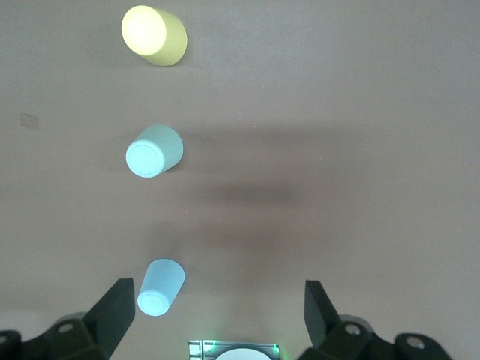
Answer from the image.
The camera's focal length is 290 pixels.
The blue cup has a width of 0.06 meters.
From the lens, the blue cup is about 0.50 meters away.
